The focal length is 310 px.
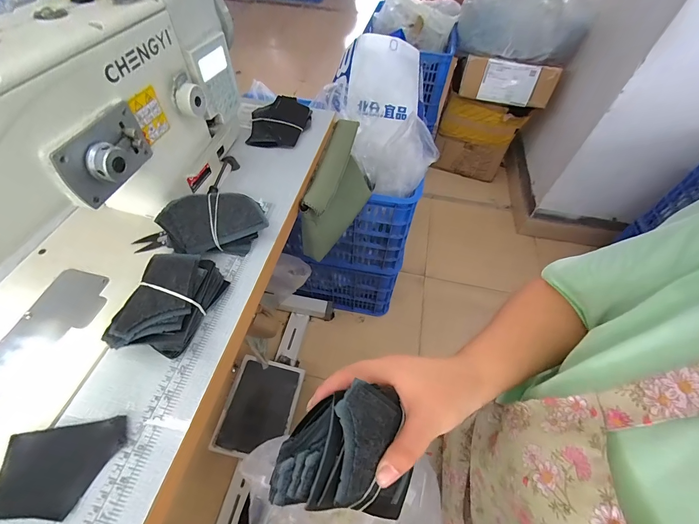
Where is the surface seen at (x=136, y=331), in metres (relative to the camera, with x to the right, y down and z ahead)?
(-0.210, 0.068, 0.304)

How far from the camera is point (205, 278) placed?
35.2 cm

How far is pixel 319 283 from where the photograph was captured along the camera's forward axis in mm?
1076

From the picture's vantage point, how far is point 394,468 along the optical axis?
0.220 meters

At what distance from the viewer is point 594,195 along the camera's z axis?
129.2 centimetres

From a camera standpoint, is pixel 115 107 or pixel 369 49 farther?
pixel 369 49

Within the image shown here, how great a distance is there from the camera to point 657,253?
0.220m

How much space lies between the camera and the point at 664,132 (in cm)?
108.3

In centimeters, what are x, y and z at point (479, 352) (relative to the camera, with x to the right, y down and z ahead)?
(12.5, 8.7, 29.6)

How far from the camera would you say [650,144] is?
1.118 m

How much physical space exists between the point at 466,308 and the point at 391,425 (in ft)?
3.674

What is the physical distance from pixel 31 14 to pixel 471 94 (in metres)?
1.538

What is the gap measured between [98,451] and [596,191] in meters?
1.667

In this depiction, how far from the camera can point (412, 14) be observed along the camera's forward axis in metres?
1.356

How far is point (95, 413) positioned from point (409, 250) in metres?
1.489

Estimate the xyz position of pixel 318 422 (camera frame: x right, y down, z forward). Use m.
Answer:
(-0.022, 0.115, 0.221)

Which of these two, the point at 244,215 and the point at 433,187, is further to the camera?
the point at 433,187

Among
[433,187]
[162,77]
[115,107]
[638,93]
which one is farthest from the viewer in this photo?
[433,187]

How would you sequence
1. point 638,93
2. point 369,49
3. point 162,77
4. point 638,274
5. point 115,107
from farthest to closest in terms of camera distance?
point 638,93 → point 369,49 → point 162,77 → point 115,107 → point 638,274

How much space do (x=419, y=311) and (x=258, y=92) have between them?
0.965 m

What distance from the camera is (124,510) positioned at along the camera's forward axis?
0.264 meters

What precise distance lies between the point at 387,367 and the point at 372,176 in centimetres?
56.4

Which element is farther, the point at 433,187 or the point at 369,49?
the point at 433,187
